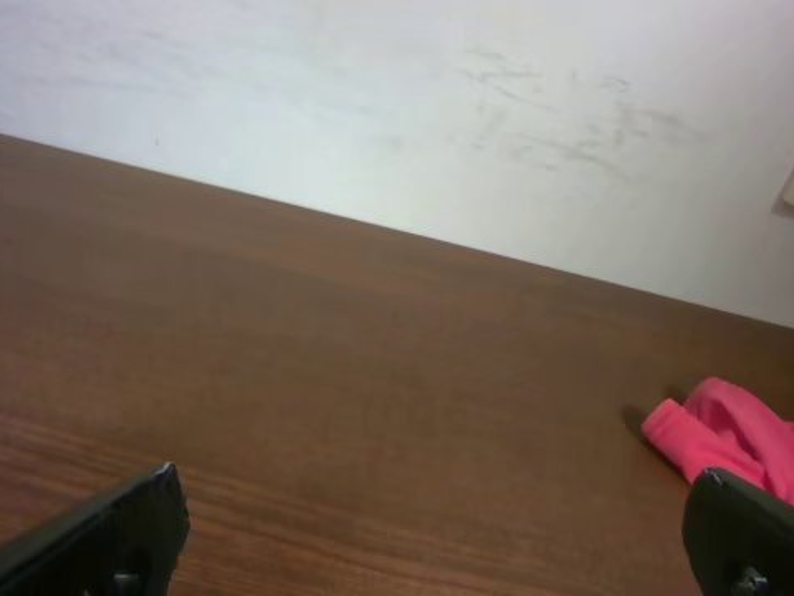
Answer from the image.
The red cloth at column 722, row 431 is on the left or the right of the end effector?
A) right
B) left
A

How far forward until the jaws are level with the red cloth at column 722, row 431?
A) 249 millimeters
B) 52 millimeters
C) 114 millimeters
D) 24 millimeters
A

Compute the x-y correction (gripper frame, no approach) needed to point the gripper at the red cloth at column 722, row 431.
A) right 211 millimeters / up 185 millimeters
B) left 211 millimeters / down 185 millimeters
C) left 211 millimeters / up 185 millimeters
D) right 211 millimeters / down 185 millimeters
D

